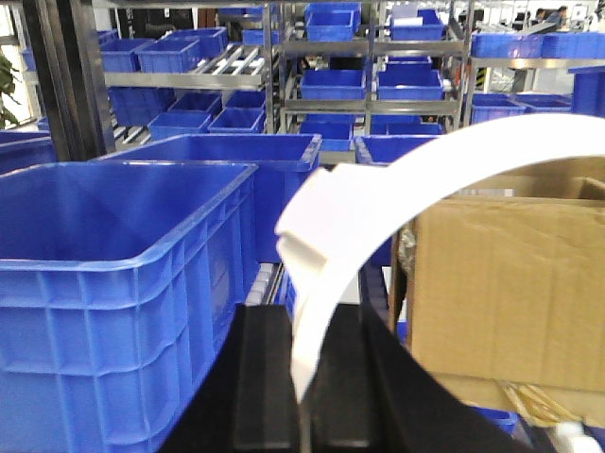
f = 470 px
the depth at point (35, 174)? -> 24.7 inches
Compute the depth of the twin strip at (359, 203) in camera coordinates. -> 3.9 inches
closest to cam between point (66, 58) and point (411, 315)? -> Point (411, 315)
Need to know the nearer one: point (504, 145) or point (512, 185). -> Point (504, 145)
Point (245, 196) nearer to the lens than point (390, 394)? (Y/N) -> N
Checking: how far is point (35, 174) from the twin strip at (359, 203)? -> 25.3 inches
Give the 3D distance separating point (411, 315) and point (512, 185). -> 13.1 inches
